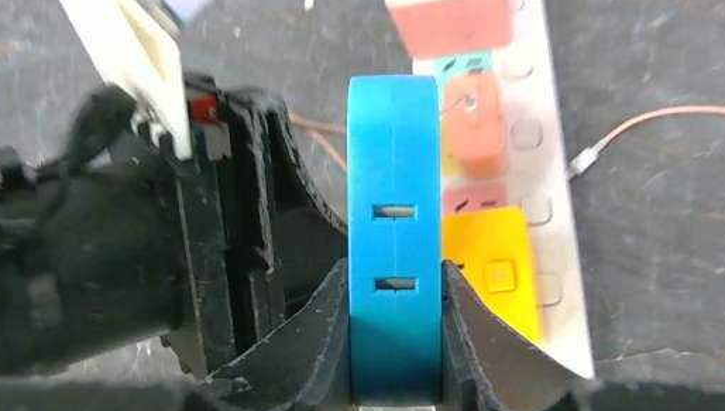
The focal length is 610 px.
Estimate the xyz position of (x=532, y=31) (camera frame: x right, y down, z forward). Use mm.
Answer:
(98, -100, 344)

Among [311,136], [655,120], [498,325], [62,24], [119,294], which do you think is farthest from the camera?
[62,24]

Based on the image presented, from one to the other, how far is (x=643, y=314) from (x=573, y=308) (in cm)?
4.7

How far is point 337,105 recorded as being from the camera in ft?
1.298

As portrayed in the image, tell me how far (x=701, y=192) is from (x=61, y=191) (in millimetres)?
304

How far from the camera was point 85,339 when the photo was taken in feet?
0.561

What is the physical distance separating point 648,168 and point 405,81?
0.266 meters

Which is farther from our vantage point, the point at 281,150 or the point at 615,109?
the point at 615,109

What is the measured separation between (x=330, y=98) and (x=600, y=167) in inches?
6.84

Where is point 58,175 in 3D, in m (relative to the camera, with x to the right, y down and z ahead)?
(-0.086, -0.008, 0.179)

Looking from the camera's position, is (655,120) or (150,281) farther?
(655,120)

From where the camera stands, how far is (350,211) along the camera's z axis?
108 millimetres

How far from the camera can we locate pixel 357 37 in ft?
1.326

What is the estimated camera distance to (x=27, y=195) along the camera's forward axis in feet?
0.570

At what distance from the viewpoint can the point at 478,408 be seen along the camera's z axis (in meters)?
0.064

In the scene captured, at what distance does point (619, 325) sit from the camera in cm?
31.5

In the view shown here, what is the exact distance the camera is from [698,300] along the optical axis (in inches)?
12.06
